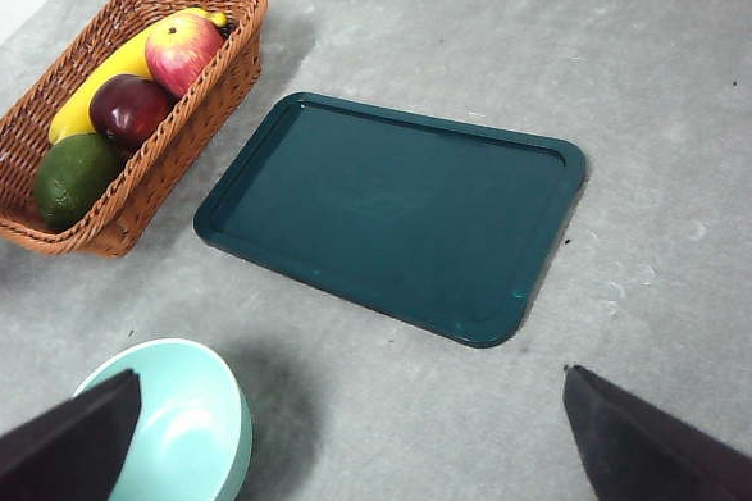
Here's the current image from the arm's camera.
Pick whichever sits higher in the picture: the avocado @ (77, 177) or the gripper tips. The avocado @ (77, 177)
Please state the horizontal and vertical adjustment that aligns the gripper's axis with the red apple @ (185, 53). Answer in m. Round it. Left: 0.14 metres, up: 0.05 metres
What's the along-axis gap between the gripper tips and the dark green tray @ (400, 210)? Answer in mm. Approx. 290 millimetres
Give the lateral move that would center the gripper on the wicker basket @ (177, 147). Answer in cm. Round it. Left: 14 centimetres
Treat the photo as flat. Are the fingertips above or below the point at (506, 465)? Above
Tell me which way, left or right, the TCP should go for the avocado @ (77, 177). Left
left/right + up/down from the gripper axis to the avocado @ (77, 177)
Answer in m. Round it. Left: 0.21 metres, down: 0.04 metres
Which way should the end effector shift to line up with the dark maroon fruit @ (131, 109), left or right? Left
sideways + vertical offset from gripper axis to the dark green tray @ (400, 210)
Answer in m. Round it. Right: 0.03 metres, down: 0.05 metres
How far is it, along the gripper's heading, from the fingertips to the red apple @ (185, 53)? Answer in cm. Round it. Approx. 40 centimetres
